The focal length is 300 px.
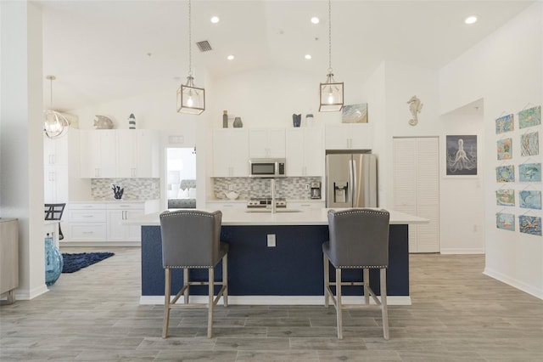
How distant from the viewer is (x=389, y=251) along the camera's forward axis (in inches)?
116

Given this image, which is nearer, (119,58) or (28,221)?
(28,221)

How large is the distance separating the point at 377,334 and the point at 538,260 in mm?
2139

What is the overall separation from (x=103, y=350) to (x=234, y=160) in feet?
12.8

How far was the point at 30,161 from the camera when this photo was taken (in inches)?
124

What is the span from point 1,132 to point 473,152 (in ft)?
21.2

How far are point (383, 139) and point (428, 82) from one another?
1171mm

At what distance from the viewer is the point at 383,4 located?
3633 mm

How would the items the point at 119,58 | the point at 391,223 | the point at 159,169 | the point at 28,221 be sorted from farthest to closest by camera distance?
1. the point at 159,169
2. the point at 119,58
3. the point at 28,221
4. the point at 391,223

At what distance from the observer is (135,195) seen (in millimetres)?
6254

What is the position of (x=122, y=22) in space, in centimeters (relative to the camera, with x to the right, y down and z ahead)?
(-190, -202, 382)

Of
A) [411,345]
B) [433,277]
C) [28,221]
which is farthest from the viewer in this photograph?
[433,277]

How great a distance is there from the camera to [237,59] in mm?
5461

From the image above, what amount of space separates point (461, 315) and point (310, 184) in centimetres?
359

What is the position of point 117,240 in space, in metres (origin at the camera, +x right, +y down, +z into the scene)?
(-2.94, 1.14, 5.73)

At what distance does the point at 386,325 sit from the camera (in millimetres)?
2320

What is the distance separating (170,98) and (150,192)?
2000 millimetres

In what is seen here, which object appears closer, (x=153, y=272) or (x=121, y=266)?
(x=153, y=272)

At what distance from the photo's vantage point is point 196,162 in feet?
17.6

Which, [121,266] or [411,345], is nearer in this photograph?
[411,345]

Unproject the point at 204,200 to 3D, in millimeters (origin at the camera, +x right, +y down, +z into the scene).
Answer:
(-1209, 342, 5375)

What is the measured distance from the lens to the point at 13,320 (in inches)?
104

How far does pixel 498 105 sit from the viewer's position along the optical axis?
12.1 feet
